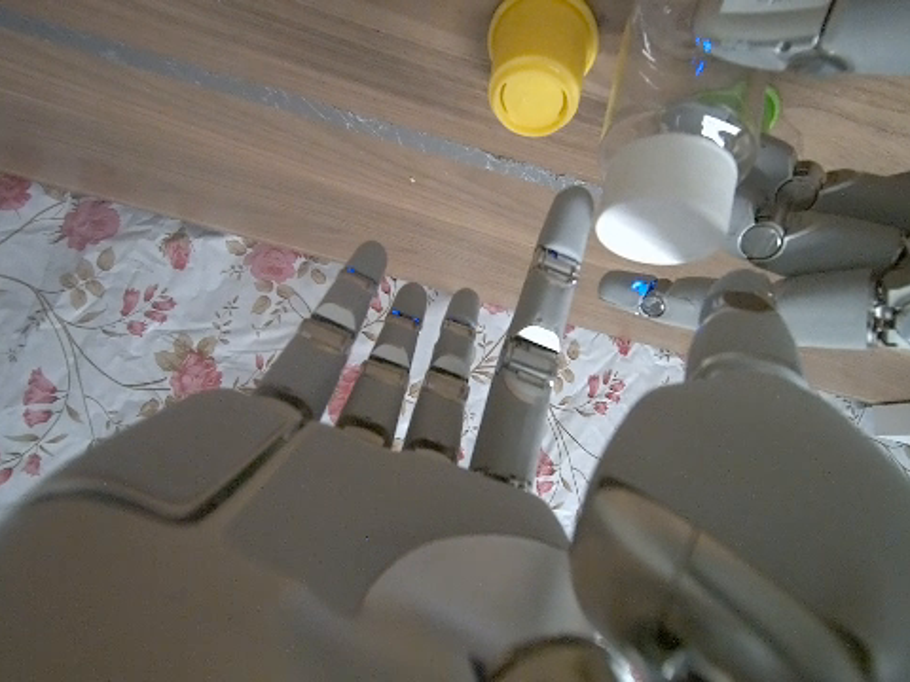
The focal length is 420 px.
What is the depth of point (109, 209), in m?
0.50
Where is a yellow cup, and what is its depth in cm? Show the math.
Pixel: (545, 61)
Opposite edges: (491, 69), (590, 69)
Span in the image = 590 − 491 = 99 px
True span ≈ 4.6 cm
Depth = focal length × true span / span in the image = 420 × 4.6 / 99 = 19.5 cm
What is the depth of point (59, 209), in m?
0.49
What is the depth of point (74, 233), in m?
0.49
